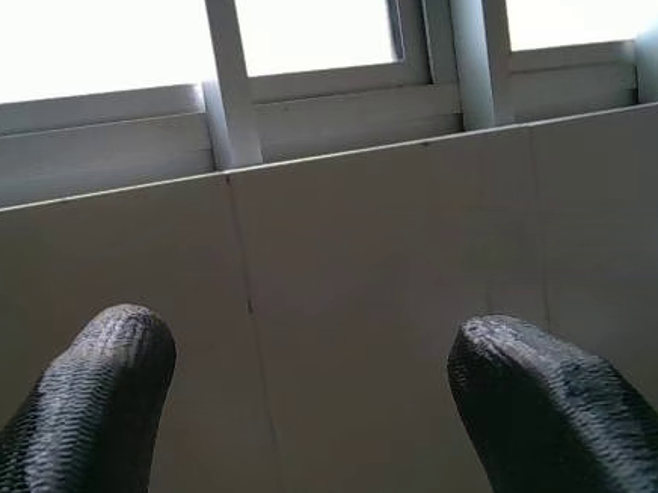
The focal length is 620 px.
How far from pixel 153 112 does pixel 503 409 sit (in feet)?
1.048

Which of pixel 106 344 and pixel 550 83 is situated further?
pixel 550 83

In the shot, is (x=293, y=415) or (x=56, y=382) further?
(x=293, y=415)

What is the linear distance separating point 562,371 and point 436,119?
398 mm

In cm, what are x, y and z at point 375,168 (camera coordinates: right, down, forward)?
(2.4, -4.1, 33.1)

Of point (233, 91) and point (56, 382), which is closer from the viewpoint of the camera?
point (56, 382)

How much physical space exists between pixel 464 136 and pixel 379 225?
0.075 metres

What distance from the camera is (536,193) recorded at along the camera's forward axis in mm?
391

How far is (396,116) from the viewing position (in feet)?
1.451

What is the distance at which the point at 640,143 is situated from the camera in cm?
43.3

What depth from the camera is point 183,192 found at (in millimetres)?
282

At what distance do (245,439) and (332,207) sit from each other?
4.97 inches

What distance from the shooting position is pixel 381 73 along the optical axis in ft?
1.444

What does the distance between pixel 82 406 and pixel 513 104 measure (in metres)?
0.476

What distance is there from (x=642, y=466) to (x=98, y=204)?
0.243 metres

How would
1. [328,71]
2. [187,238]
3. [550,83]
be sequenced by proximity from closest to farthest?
[187,238]
[328,71]
[550,83]

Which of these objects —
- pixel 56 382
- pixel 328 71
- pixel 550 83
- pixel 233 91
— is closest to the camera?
pixel 56 382

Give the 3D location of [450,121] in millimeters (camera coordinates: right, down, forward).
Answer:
(87, -91, 463)

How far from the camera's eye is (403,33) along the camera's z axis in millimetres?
449

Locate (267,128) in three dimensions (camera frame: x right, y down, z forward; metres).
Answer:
(-0.039, -0.075, 0.395)

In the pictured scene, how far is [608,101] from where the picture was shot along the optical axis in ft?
1.776

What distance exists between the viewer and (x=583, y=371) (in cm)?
7.7

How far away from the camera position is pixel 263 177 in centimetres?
30.1
